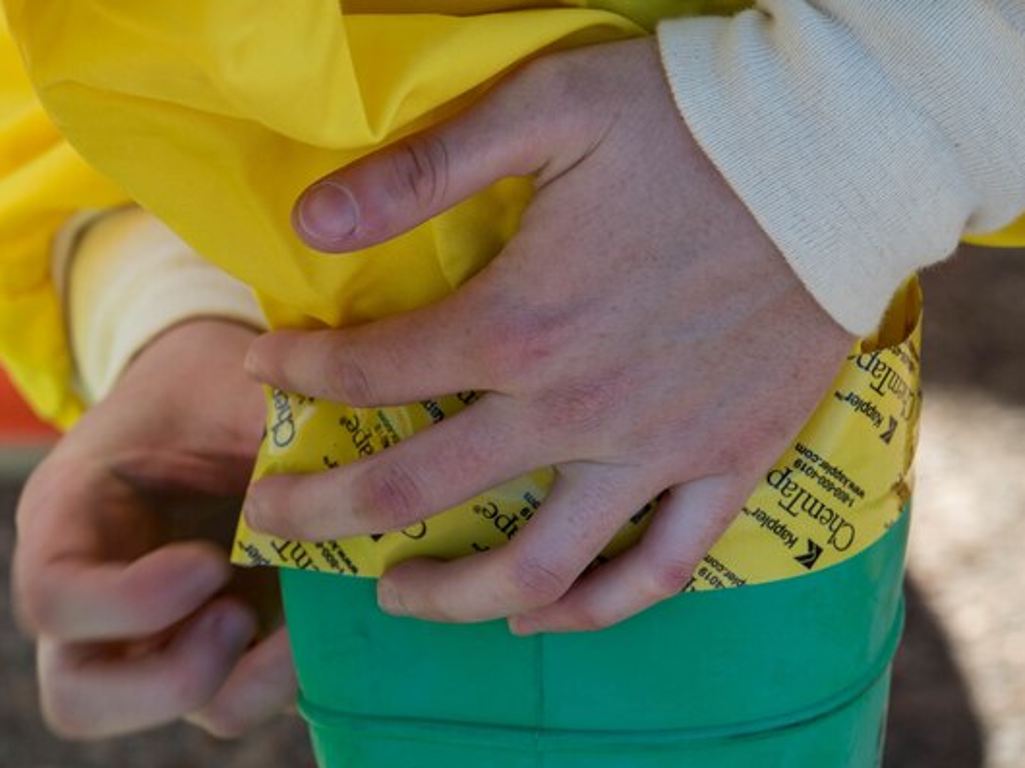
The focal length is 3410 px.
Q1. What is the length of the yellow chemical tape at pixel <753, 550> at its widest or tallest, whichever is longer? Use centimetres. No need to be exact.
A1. 16 cm.

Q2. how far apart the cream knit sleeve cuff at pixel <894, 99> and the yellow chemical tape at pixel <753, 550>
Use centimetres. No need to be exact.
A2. 11 cm.

